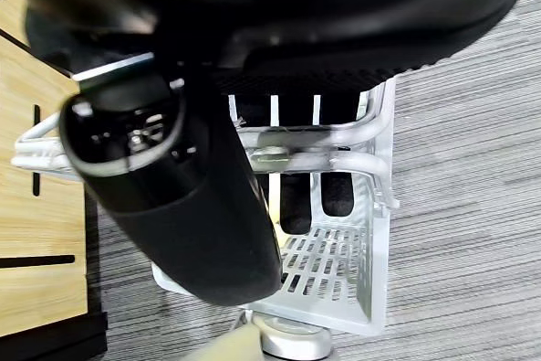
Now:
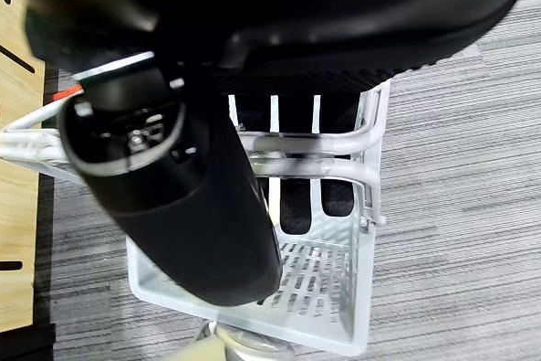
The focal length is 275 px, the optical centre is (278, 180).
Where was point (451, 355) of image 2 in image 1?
[497, 331]
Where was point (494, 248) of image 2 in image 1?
[540, 220]
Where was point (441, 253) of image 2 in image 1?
[483, 229]
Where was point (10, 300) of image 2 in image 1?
[66, 291]
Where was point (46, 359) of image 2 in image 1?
[101, 345]
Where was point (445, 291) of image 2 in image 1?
[489, 267]
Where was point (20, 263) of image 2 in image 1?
[73, 257]
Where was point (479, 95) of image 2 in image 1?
[518, 61]
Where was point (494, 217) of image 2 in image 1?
[539, 188]
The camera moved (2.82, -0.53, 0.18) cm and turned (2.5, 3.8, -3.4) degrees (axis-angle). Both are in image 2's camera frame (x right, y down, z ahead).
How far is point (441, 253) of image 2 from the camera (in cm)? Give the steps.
Match in image 1: (483, 229)
Lens distortion: small
Corrected for the turn = (483, 229) rotated by (-2.5, -3.8, 3.4) degrees = (454, 250)
Disparity in x = 454 - 441 = 13 px
Pixels from centre = 454 - 278 = 176 px
Depth = (focal length * move right - pixels from centre * move ahead) / disparity = (275 * 2.82 - 176 * 0.18) / 13 = (775.5 - 31.68) / 13 = 743.82 / 13 = 57.2 cm
